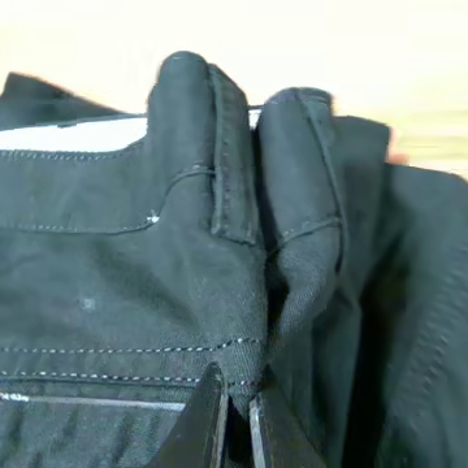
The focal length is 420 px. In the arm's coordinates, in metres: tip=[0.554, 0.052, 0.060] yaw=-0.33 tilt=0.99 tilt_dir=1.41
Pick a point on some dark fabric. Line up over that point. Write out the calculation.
Dark fabric: pixel (233, 246)
Where the gripper would land: (284, 417)
Offset right in the picture: about -0.005 m
Offset up in the picture: about 0.042 m
Picture right, in the arm's axes = (cos(yaw), sin(yaw)) = (cos(-0.33), sin(-0.33)) = (0.946, -0.324)
Picture up, in the arm's axes = (-sin(yaw), cos(yaw)) = (0.324, 0.946)
Move = offset right * picture right + offset up * picture up = -0.005 * (0.946, -0.324) + 0.042 * (0.324, 0.946) = (0.009, 0.041) m
New position = tip + move = (0.554, 0.052) + (0.009, 0.041) = (0.563, 0.093) m
Length of the move = sqrt(0.009^2 + 0.041^2) = 0.042 m
Lined up to begin with (within 0.02 m)? 0.042 >= 0.02, so no
